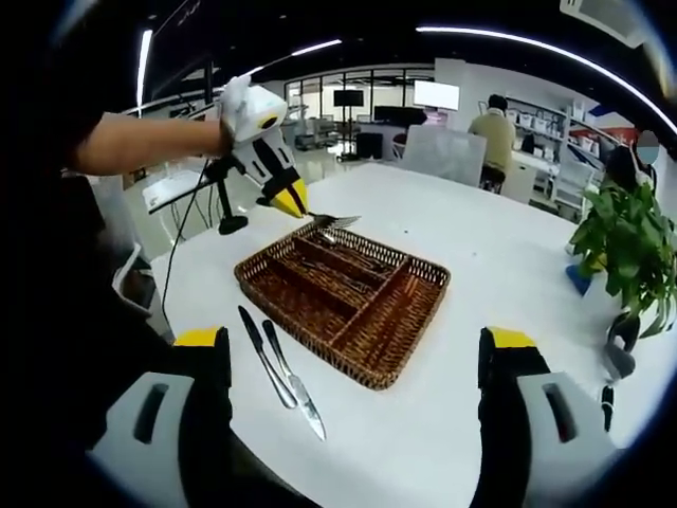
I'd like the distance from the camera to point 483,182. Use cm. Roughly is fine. Roughly 197 centimetres.
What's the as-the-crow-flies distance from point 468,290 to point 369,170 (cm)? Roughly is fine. approx 83 centimetres
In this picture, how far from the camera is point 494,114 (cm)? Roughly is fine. Roughly 160 centimetres from the viewpoint.
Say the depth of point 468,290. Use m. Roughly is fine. About 0.43 metres from the camera.
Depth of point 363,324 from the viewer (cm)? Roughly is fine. Close to 35 centimetres.
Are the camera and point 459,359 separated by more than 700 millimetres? Nope
